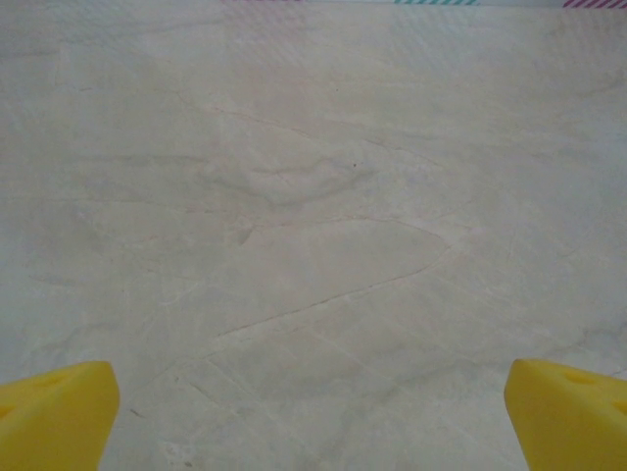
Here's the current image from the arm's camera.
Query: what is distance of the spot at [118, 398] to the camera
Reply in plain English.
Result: From the lens, the spot at [118, 398] is about 10.5 cm away.
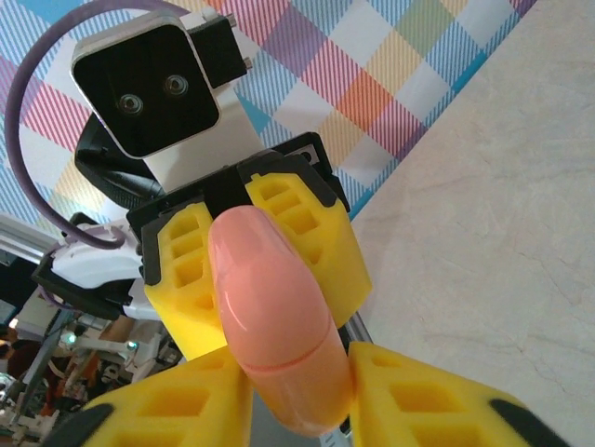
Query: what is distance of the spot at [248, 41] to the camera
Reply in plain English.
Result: From the lens, the spot at [248, 41] is about 63.1 cm away.
